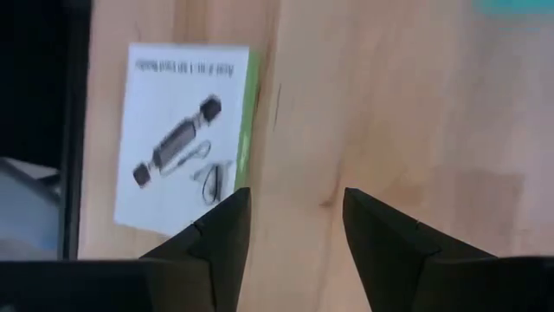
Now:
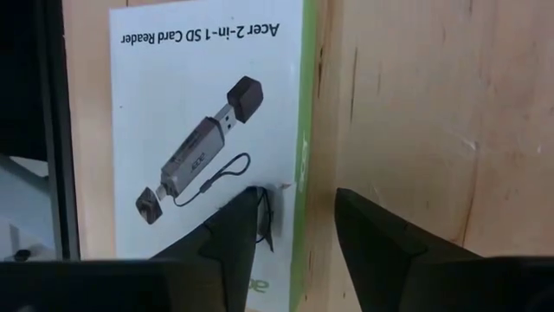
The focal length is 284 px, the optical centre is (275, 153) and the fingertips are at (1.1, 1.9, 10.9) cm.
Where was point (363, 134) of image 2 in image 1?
[282, 135]
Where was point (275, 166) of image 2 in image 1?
[225, 151]
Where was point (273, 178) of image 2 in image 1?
[223, 158]
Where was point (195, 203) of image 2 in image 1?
[173, 173]
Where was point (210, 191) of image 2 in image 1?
[184, 166]
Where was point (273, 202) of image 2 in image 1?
[222, 173]
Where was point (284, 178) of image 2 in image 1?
[229, 158]
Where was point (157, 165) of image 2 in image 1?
[150, 145]
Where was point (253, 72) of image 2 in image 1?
[216, 92]
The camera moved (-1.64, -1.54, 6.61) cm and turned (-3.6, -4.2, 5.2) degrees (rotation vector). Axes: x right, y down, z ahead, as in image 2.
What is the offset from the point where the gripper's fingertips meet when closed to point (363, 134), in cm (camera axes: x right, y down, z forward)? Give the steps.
Match in image 1: (282, 135)
Lens distortion: small
Without the rotation = (282, 135) rotated by (3.6, 4.2, -5.2) degrees = (300, 115)
Shift in x = 300 - 363 = -63 px
Pixels from centre = 300 - 275 = 25 px
Depth = (focal length × move right - pixels from centre × move ahead) / shift = (284 × (-1.64) - 25 × 6.61) / (-63) = (-465.76 - 165.25) / (-63) = -631.01 / (-63) = 10.0 cm
Right of the camera = (x - centre x) × depth / focal length = (363 - 275) × 10.0 / 284 = 3.1 cm
Down from the camera = (y - centre y) × depth / focal length = (134 - 153) × 10.0 / 284 = -0.7 cm
Offset = (right, down, depth) - fingertips = (3.1, -0.7, 10.0) - (1.1, 1.9, 10.9) = (2.0, -2.6, -0.9) cm
Between the fingers? no
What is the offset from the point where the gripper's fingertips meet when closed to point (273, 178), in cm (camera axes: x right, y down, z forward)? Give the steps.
Match in image 1: (223, 158)
Lens distortion: small
Without the rotation = (223, 158) rotated by (3.6, 4.2, -5.2) degrees = (244, 144)
Shift in y = 144 - 178 = -34 px
Pixels from centre = 144 - 153 = -9 px
Depth = (focal length × move down - pixels from centre × move ahead) / shift = (284 × (-1.54) - (-9) × 6.61) / (-34) = (-437.36 - (-59.49)) / (-34) = -377.87 / (-34) = 11.1 cm
Right of the camera = (x - centre x) × depth / focal length = (273 - 275) × 11.1 / 284 = -0.1 cm
Down from the camera = (y - centre y) × depth / focal length = (178 - 153) × 11.1 / 284 = 1.0 cm
Offset = (right, down, depth) - fingertips = (-0.1, 1.0, 11.1) - (1.1, 1.9, 10.9) = (-1.2, -0.9, 0.2) cm
Between the fingers? yes
